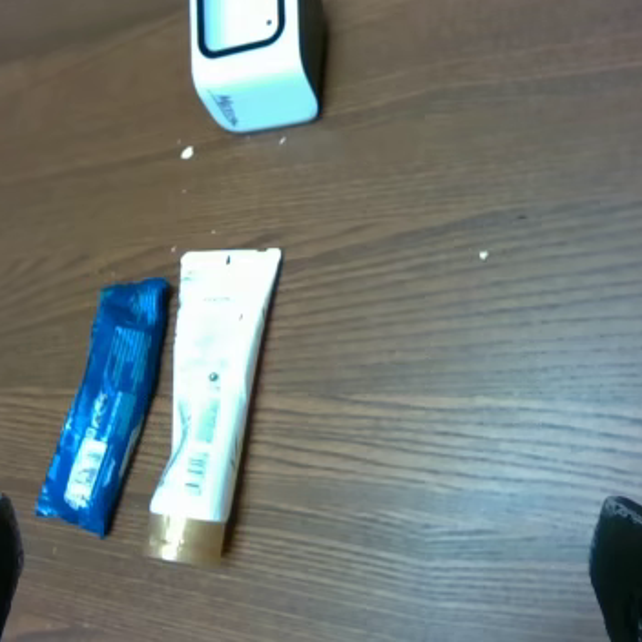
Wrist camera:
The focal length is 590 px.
<question>In image terms, is the blue packet located at x=112, y=402 left of the end effector?</question>
<answer>yes</answer>
<question>Which way is the white tube located at x=225, y=276 from the gripper, left or right?</question>
<answer>left</answer>
<question>Work out how far the white tube located at x=225, y=276 is from the camera's viewpoint. Use meters. Roughly is fine. Digits only.</question>
<answer>0.43</answer>
<question>How much does the wrist need to advance for the fingertips to be even with the blue packet located at x=112, y=402 (meters)? Roughly is fine. Digits only.</question>
<answer>0.27</answer>
